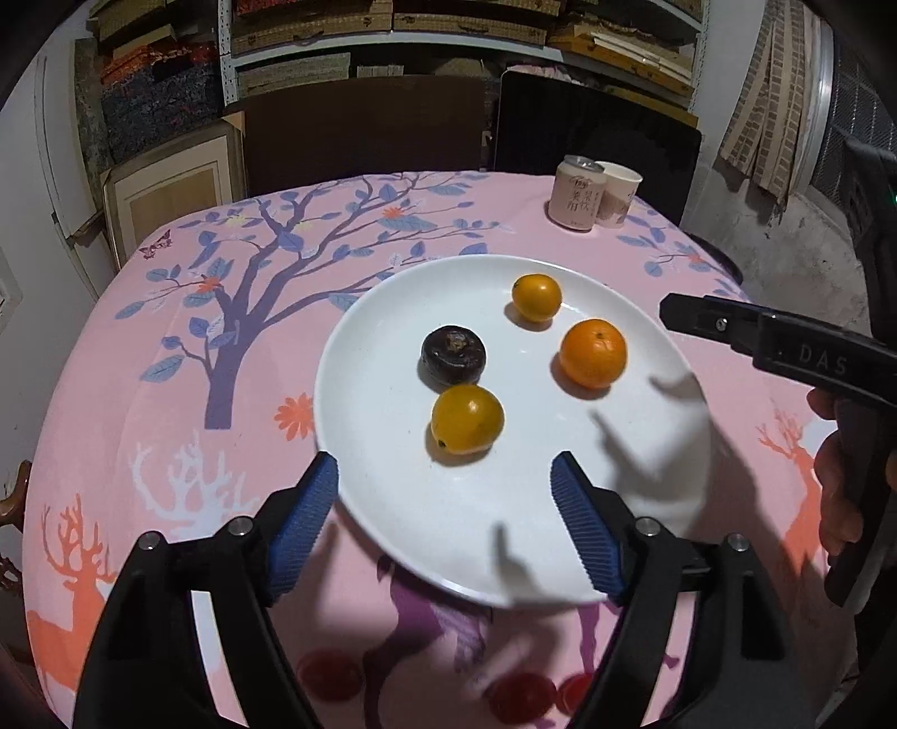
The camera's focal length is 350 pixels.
Verify: width of the yellow fruit at column 468, row 416 > 6.9 cm?

no

Calculate the distance from the yellow fruit at column 468, row 416 to the dark fruit at column 453, row 353. Report lengths in cm.

5.2 cm

Determine whether the dark fruit at column 453, row 353 or the yellow fruit at column 468, row 416 is closer to the camera.

the yellow fruit

What is the depth value of the white plate at column 477, row 527, in cm?

16.4 cm

